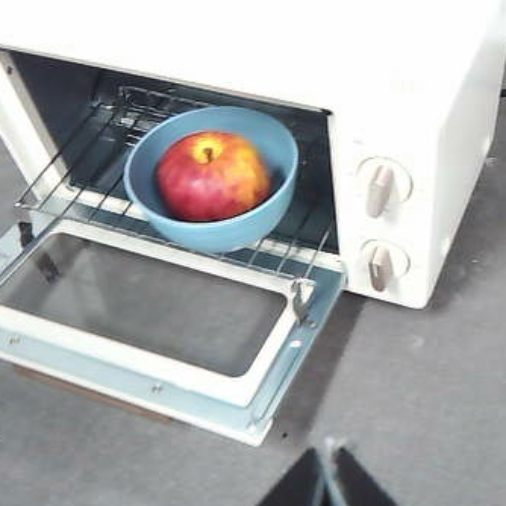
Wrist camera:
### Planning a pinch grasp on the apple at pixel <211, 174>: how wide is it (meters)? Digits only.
0.070

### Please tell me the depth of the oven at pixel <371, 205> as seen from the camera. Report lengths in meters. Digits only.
0.427

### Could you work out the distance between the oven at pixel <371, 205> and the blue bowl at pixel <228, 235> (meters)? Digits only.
0.095

